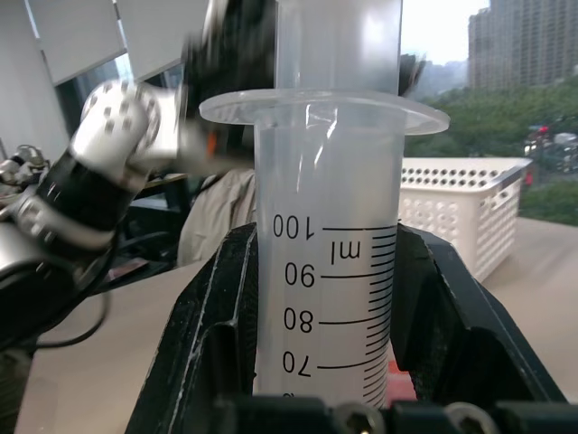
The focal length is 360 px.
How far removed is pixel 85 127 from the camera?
24.0cm

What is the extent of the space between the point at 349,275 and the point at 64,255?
9.52 inches

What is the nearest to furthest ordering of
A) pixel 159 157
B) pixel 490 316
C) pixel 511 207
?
1. pixel 490 316
2. pixel 159 157
3. pixel 511 207

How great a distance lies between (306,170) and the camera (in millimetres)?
75

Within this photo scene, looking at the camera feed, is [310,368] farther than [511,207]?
No

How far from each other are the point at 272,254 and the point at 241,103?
33 mm

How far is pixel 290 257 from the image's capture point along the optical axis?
0.077m

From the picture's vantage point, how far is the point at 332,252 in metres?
0.074

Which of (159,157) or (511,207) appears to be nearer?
(159,157)

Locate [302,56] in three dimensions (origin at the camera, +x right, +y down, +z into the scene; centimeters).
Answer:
(0.4, -3.5, 7.9)

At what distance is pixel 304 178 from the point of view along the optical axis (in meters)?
0.075

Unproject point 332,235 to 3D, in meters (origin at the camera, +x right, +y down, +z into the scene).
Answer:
(0.010, 0.004, 0.074)

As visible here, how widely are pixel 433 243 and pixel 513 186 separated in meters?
0.470

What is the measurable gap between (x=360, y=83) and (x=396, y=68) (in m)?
0.012

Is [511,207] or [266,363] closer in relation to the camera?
[266,363]

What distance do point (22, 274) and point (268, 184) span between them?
0.754ft

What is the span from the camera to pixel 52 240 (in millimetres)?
243

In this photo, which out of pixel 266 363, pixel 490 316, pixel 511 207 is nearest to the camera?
pixel 490 316

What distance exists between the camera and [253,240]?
8.5 centimetres

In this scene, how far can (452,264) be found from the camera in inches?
2.73

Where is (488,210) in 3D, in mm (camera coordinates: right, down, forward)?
(238, -6, 415)

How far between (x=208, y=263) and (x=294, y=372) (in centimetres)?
3.1

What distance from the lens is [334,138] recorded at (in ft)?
0.241
